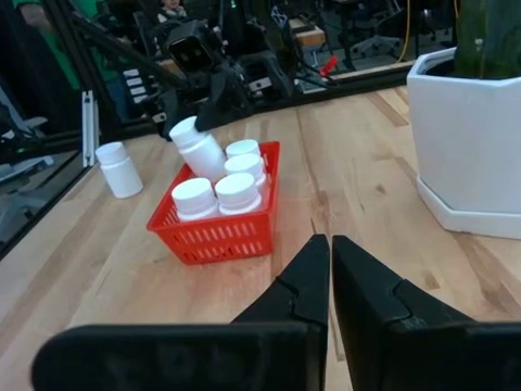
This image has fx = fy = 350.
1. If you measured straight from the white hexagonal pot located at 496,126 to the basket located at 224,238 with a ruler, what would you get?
23 cm.
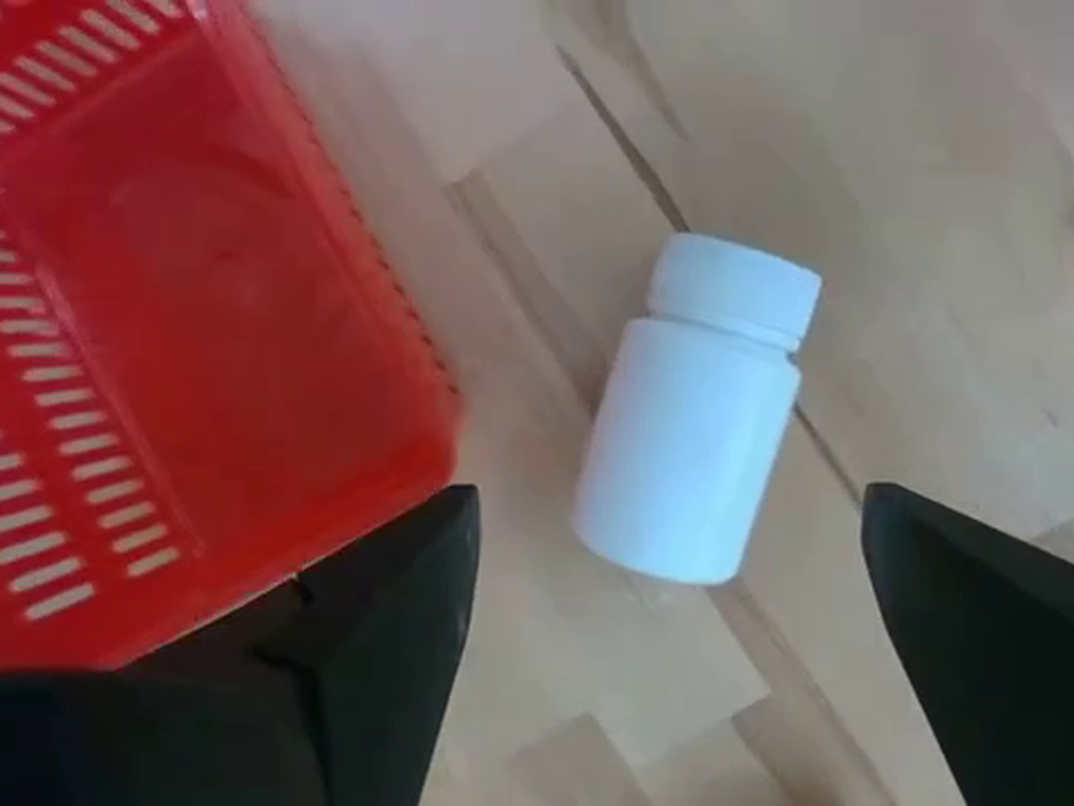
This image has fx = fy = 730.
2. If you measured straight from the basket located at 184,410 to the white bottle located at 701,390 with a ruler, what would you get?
15 cm.
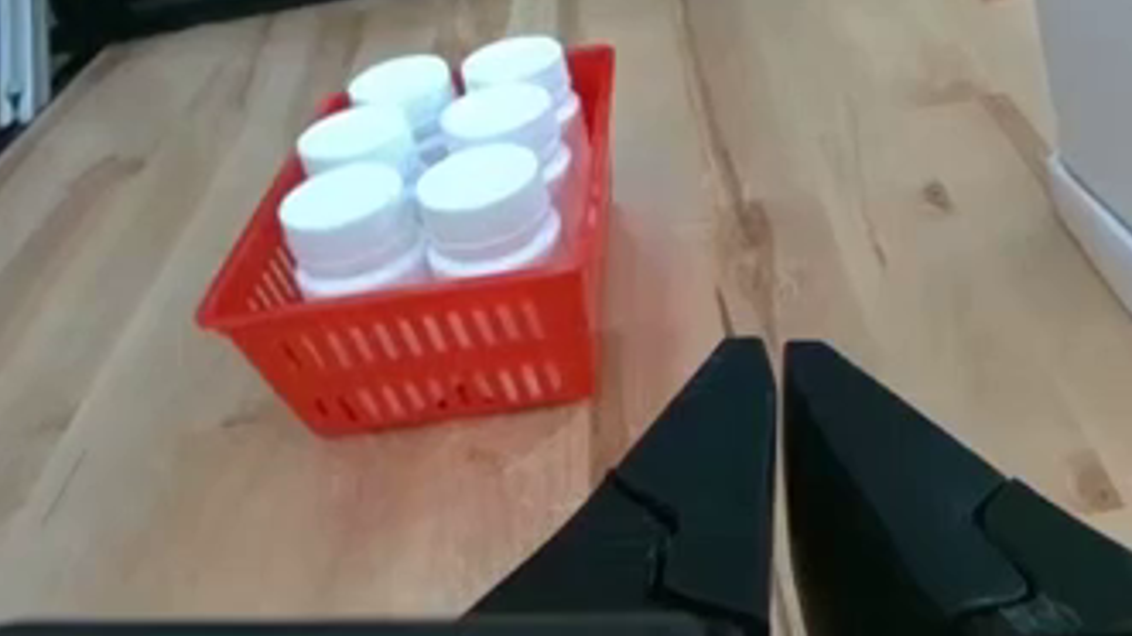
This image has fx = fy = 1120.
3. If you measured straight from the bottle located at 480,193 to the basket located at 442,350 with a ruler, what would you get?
5 cm.
